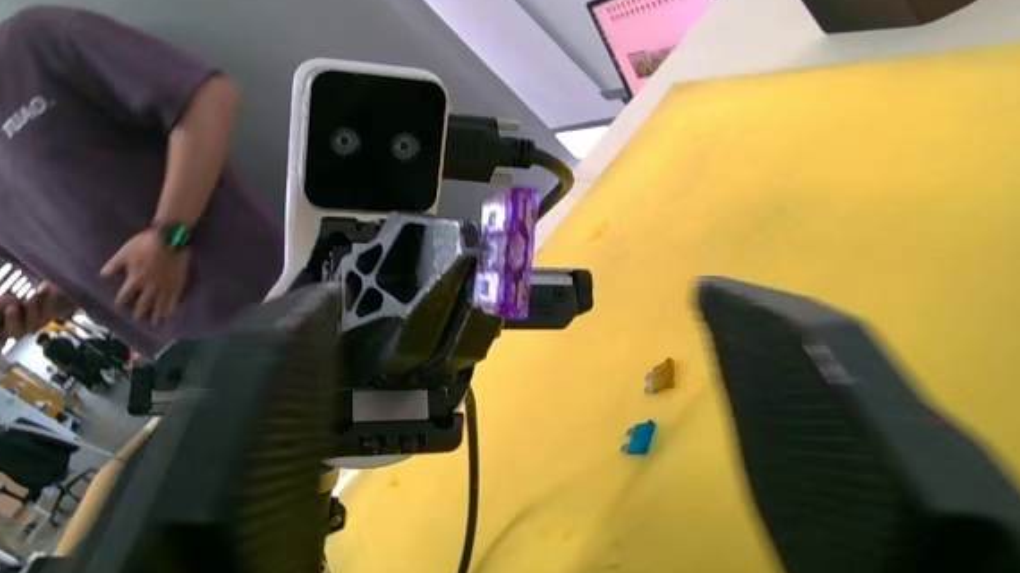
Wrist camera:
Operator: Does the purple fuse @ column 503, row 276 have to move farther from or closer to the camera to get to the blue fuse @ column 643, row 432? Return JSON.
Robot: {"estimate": "farther"}
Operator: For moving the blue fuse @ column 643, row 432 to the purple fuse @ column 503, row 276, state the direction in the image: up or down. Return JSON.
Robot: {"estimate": "up"}
